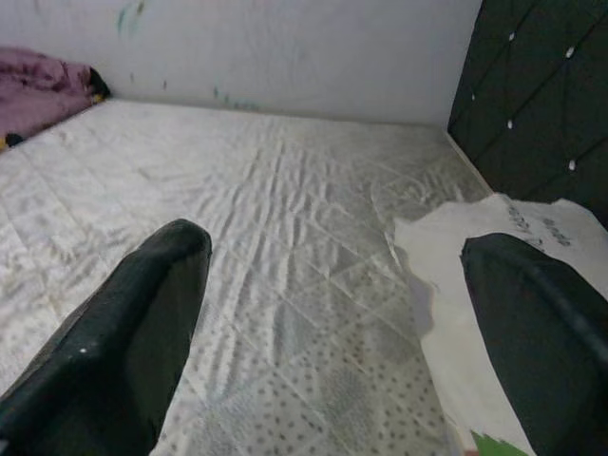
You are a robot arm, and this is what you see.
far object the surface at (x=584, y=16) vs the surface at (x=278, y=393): The surface at (x=584, y=16).
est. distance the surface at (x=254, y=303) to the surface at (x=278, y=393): 6.5 inches.
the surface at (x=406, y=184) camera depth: 40.5 inches.
